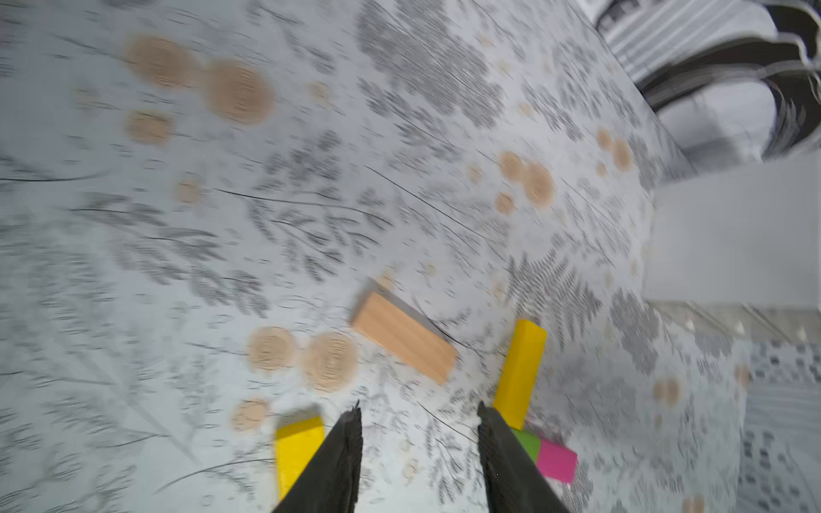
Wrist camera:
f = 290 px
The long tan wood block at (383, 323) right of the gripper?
no
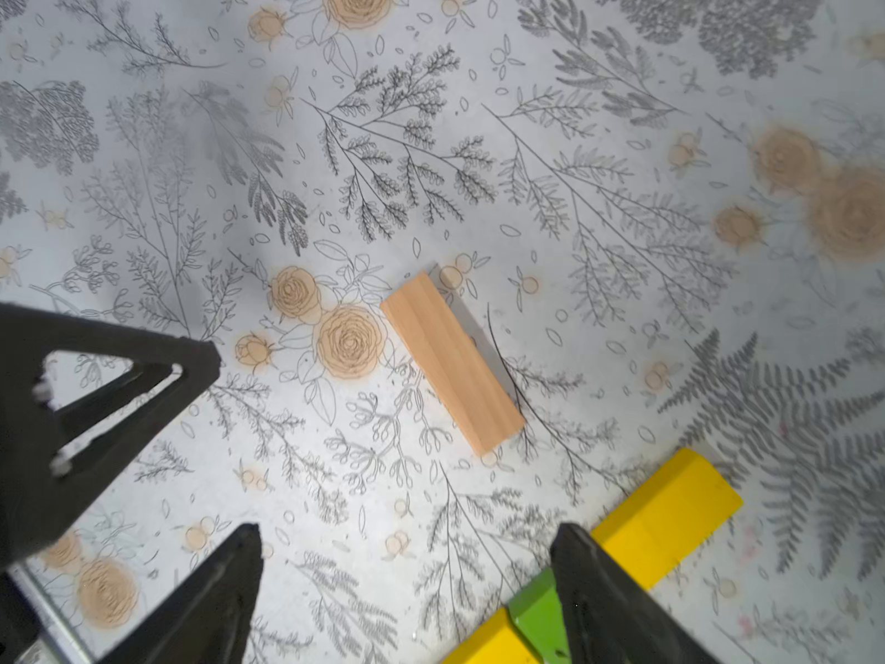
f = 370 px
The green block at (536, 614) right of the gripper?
yes
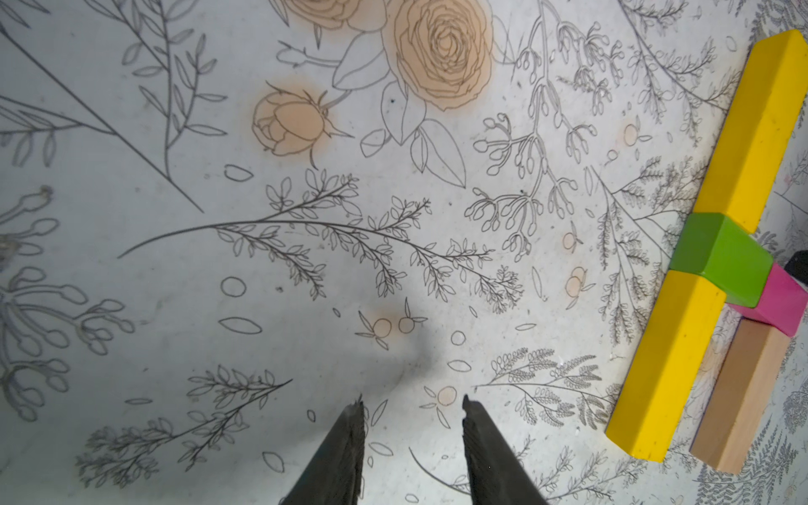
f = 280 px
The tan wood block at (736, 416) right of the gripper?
yes
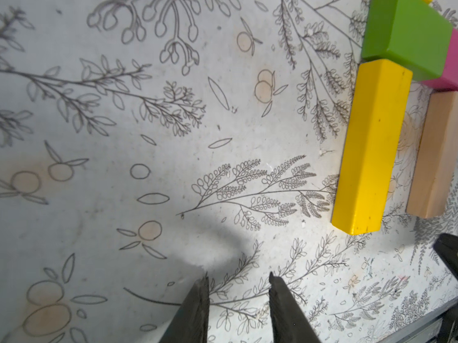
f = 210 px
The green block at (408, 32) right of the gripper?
yes
